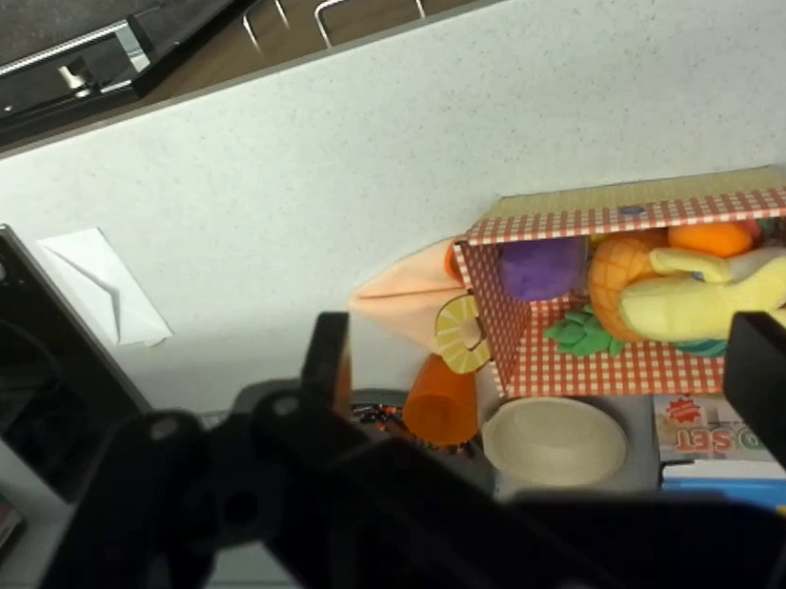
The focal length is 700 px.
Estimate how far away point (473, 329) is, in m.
0.618
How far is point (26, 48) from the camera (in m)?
1.741
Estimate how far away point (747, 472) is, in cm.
54.7
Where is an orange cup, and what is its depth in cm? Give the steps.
Location: (443, 403)
Endpoints: (412, 389), (476, 419)
Size in pixels = √((476 - 412)² + (419 - 389)²) = 71 px
Physical size ≈ 7.5 cm
Depth = focal length · physical size / size in pixels = 700 · 7.5 / 71 = 73.9 cm
